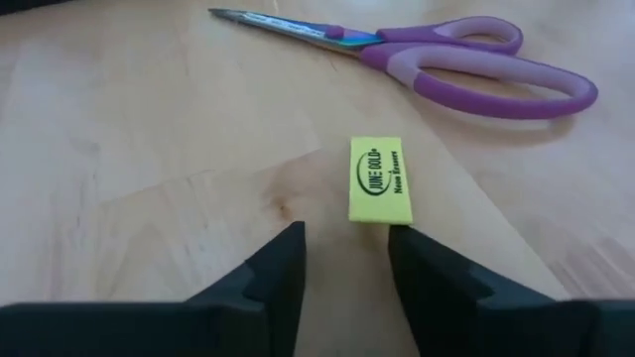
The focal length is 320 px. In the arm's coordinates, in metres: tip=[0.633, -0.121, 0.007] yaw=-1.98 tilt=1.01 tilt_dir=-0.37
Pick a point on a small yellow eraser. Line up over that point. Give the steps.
Small yellow eraser: at (377, 180)
Where the gripper would land: (349, 237)
Error right in the picture ~ 0.009 m
Error up in the picture ~ 0.009 m
Picture right, in the arm's axes = (cos(yaw), sin(yaw)) = (cos(-1.98), sin(-1.98)) = (-0.398, -0.917)
Picture up, in the arm's axes = (-sin(yaw), cos(yaw)) = (0.917, -0.398)
Move = error right * picture right + error up * picture up = 0.009 * (-0.398, -0.917) + 0.009 * (0.917, -0.398) = (0.005, -0.012) m
Goal = tip + move = (0.633, -0.121) + (0.005, -0.012) = (0.638, -0.133) m
Distance to move = sqrt(0.005**2 + (-0.012)**2) = 0.013 m
Already lined up (within 0.02 m)? 0.013 < 0.02, so yes
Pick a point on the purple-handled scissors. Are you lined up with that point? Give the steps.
Purple-handled scissors: at (446, 59)
Where the gripper would land: (349, 237)
Error right in the picture ~ 0.044 m
Error up in the picture ~ 0.071 m
Picture right, in the arm's axes = (cos(yaw), sin(yaw)) = (cos(-1.98), sin(-1.98)) = (-0.398, -0.917)
Picture up, in the arm's axes = (-sin(yaw), cos(yaw)) = (0.917, -0.398)
Move = error right * picture right + error up * picture up = 0.044 * (-0.398, -0.917) + 0.071 * (0.917, -0.398) = (0.048, -0.069) m
Goal = tip + move = (0.633, -0.121) + (0.048, -0.069) = (0.681, -0.190) m
Distance to move = sqrt(0.048**2 + (-0.069)**2) = 0.084 m
Lined up (within 0.02 m)? 0.084 >= 0.02, so no
